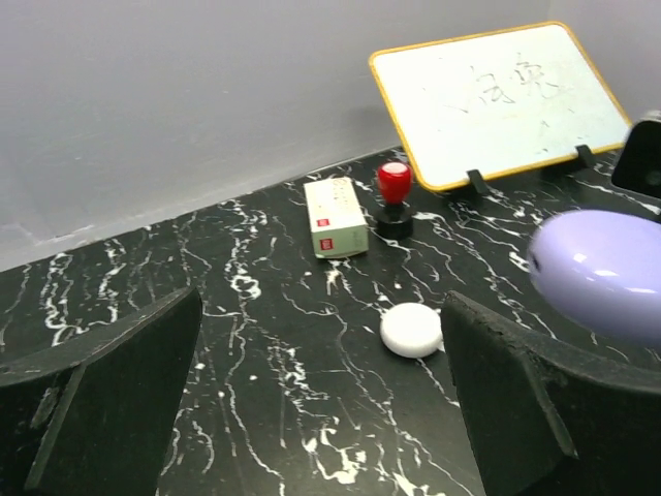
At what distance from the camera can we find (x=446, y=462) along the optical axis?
0.827 feet

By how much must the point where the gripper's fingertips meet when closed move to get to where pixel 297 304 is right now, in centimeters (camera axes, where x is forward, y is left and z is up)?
(22.8, 2.1, -3.1)

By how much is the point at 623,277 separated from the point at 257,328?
297 mm

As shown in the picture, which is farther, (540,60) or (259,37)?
(540,60)

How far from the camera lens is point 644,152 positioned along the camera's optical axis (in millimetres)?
223

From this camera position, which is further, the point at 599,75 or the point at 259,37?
the point at 599,75

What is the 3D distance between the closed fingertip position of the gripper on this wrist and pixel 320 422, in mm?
168

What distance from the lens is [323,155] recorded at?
0.612m

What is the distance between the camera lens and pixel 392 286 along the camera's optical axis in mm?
382

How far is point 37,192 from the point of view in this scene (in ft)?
1.548

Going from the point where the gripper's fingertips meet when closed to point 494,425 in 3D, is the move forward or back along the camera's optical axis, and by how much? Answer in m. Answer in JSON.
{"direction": "back", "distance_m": 0.047}

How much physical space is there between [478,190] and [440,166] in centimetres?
5.2

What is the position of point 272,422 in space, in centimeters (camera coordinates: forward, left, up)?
(28.7, 3.6, -12.2)

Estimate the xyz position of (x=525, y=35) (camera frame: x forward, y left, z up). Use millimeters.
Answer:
(550, -278, 295)

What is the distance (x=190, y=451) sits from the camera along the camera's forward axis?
27.6 cm

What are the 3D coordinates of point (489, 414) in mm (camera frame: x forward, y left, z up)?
(106, -44, -43)

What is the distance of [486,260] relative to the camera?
1.297ft

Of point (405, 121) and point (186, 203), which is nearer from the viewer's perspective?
point (405, 121)

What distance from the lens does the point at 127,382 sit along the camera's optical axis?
97mm

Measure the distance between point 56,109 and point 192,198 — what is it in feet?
0.601

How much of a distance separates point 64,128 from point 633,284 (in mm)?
526

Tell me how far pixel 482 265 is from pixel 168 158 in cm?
39.6

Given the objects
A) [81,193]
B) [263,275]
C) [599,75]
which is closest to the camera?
[263,275]

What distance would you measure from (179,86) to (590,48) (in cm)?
58.4

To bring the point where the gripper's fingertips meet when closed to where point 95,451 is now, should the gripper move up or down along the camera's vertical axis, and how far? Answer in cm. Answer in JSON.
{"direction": "down", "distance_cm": 2.3}

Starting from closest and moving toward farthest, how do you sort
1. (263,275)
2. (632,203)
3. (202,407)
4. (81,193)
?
1. (202,407)
2. (263,275)
3. (632,203)
4. (81,193)

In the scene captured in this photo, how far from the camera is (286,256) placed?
1.426ft
